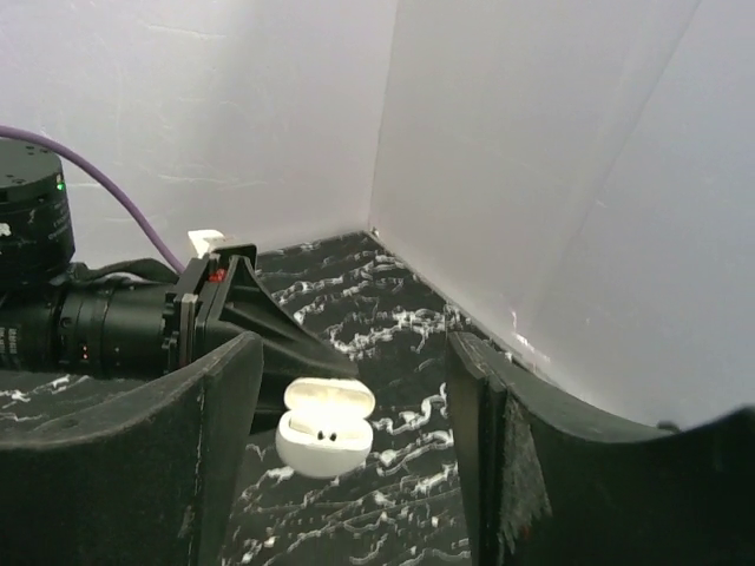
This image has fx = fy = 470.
Input: Robot, is the charging case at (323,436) under 7 cm from your finger tips?
Output: no
